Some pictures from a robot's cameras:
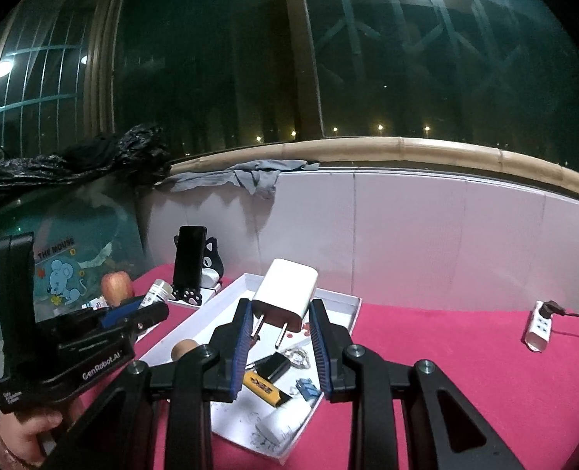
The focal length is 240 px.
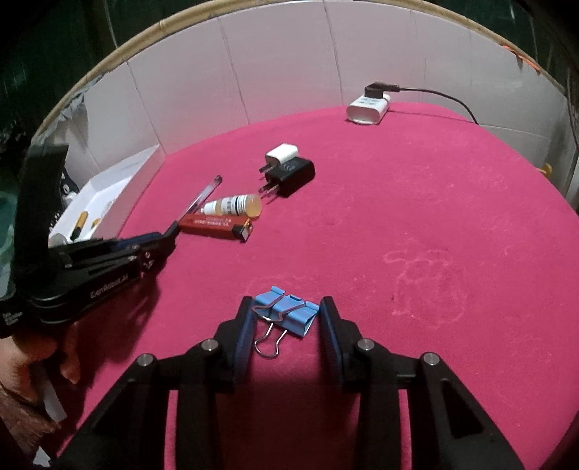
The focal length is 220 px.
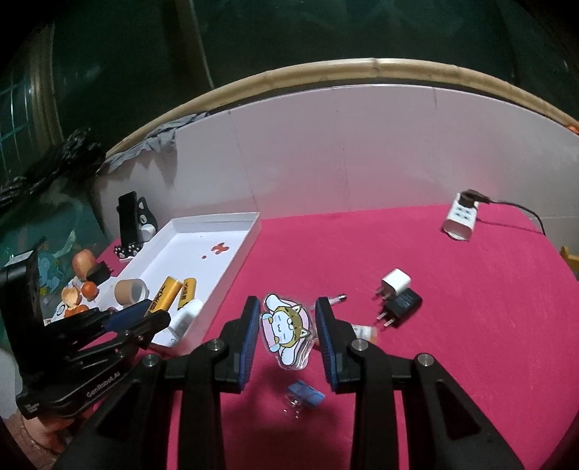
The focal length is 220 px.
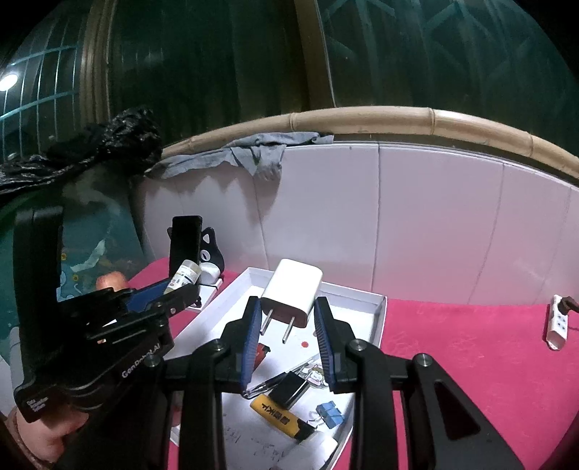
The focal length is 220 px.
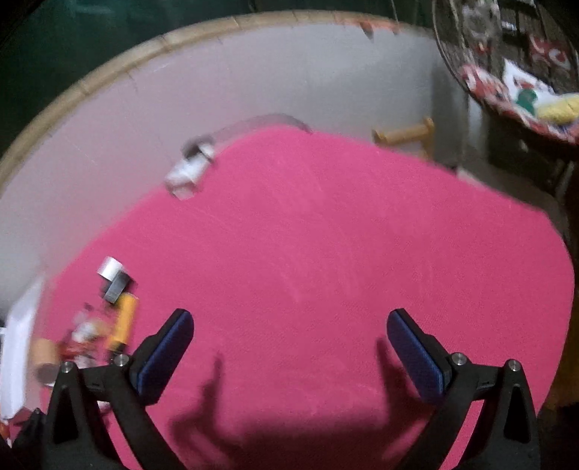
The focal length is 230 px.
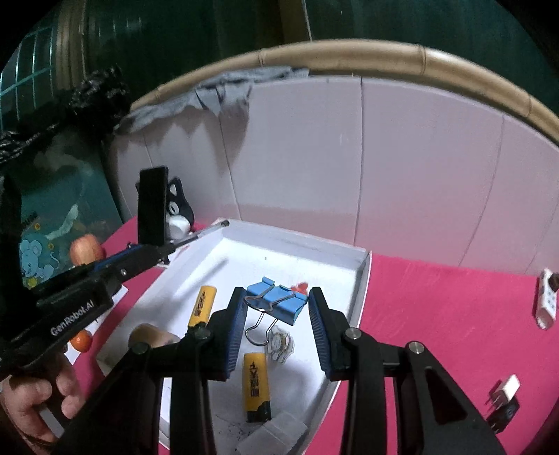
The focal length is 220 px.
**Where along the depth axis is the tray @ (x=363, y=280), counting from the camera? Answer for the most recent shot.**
9.8 inches

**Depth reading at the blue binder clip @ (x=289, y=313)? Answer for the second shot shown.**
4.6 inches

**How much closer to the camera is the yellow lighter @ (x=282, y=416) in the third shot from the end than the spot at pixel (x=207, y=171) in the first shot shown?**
12.3 inches

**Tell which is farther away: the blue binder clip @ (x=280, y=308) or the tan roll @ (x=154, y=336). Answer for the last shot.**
the tan roll

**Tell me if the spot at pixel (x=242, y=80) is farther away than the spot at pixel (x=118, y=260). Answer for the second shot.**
yes

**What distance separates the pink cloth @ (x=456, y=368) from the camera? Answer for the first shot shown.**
9.9 inches

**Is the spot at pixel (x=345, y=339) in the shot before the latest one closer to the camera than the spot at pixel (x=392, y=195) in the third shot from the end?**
yes

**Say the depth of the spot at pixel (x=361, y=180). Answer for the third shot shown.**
15.9 inches

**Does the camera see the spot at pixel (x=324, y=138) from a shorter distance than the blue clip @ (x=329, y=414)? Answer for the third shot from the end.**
no

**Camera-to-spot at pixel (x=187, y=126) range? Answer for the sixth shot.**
11.6 inches

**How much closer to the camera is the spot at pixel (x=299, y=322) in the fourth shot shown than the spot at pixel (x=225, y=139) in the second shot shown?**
9.7 inches

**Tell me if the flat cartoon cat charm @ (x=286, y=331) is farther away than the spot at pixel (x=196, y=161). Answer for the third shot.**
no

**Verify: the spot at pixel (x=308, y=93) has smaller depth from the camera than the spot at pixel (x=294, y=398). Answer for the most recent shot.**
no

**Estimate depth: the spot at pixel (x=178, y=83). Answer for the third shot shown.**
18.5 inches

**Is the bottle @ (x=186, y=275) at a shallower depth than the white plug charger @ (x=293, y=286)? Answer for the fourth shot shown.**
no

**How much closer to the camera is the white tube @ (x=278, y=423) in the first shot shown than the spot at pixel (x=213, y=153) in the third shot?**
8.8 inches

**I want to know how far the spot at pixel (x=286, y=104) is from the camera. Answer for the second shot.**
14.8 inches

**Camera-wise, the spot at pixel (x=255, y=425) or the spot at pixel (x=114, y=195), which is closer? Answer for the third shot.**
the spot at pixel (x=255, y=425)

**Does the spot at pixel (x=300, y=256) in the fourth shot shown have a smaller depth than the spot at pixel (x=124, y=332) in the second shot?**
no

